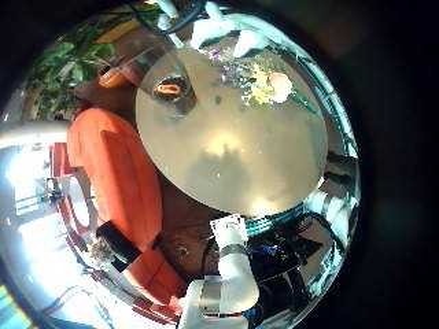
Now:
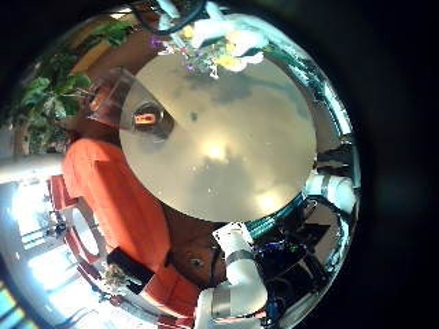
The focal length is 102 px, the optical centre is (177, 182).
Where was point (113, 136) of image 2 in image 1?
[124, 110]
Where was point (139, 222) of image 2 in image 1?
[135, 199]
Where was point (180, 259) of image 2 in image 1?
[168, 245]
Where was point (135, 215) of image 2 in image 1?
[133, 192]
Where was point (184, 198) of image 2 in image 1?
[192, 177]
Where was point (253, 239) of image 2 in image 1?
[248, 237]
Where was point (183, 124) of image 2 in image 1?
[205, 104]
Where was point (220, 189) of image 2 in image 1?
[229, 177]
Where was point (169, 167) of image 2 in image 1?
[182, 144]
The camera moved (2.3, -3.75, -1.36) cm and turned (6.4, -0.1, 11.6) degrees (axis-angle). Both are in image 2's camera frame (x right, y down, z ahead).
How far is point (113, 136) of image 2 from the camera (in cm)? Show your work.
Same point in image 1: (124, 110)
Lens distortion: too large to triangulate
Depth by eye: about 136.5 cm
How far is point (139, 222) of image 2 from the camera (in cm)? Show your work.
Same point in image 1: (135, 199)
Lens distortion: small
With the camera's turn undone = (135, 199) rotated by (-6.4, 0.1, -11.6) degrees = (140, 219)
Disparity in y = 219 - 222 = -3 px, too small to triangulate
Depth by eye: about 77.3 cm
